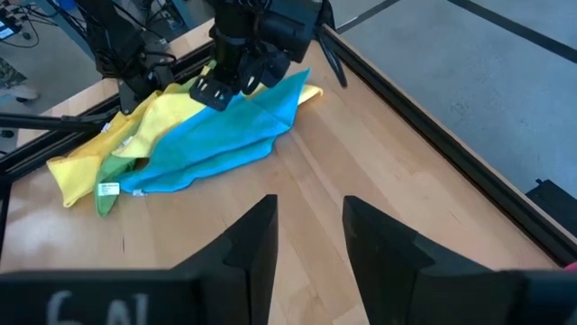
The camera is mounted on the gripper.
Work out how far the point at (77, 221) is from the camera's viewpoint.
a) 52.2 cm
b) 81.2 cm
a
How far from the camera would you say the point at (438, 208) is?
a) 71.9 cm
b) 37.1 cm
b
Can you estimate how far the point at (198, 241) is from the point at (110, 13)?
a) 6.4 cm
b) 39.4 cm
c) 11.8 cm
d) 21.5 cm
b
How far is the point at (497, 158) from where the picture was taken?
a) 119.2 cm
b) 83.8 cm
a
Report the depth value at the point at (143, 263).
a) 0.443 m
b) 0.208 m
a
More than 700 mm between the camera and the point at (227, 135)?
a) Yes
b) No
b
